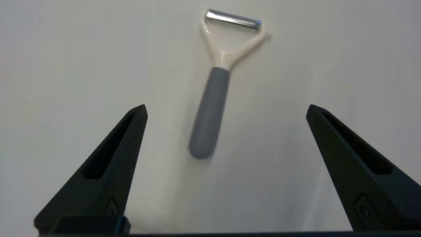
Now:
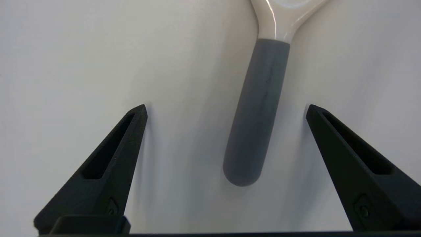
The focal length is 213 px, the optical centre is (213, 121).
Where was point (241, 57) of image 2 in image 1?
[205, 79]
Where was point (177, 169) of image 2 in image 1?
[160, 151]
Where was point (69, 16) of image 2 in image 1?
[113, 53]
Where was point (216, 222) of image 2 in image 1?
[184, 200]
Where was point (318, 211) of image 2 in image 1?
[261, 194]
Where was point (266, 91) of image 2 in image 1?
[215, 93]
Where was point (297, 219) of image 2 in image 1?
[246, 201]
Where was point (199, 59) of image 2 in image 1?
[181, 79]
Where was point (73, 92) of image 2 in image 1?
[103, 94]
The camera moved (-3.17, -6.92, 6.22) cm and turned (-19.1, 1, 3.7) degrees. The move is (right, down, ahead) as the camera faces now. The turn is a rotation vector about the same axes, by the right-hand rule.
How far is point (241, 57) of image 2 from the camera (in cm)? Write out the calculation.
Same point in image 1: (205, 79)
Lens distortion: small
With the camera's turn undone = (205, 79) rotated by (19.1, -1, -3.7) degrees = (194, -2)
Parallax in y = -2 - 57 = -59 px
Pixels from centre = -2 - 121 = -123 px
Depth = (focal length · move down - pixels from centre · move ahead) / parallax = (213 · (-6.92) - (-123) · 6.22) / (-59) = (-1473.96 - (-765.06)) / (-59) = -708.9 / (-59) = 12.0 cm
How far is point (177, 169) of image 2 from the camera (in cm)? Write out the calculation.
Same point in image 1: (160, 151)
Lens distortion: small
With the camera's turn undone = (160, 151) rotated by (19.1, -1, -3.7) degrees = (155, 83)
Parallax in y = 83 - 169 = -86 px
Pixels from centre = 83 - 121 = -38 px
Depth = (focal length · move down - pixels from centre · move ahead) / parallax = (213 · (-6.92) - (-38) · 6.22) / (-86) = (-1473.96 - (-236.36)) / (-86) = -1237.6 / (-86) = 14.4 cm
